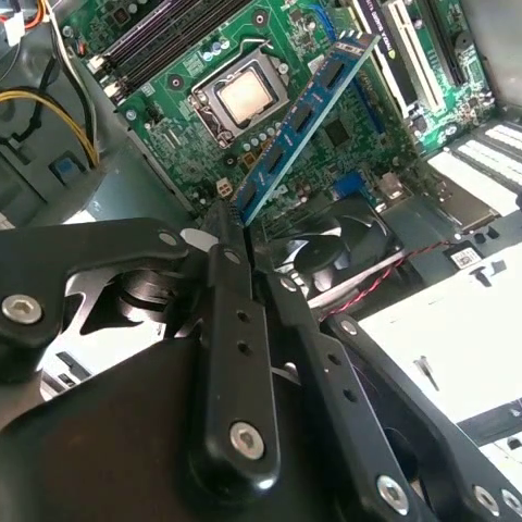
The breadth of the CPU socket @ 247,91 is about 66 millimetres.
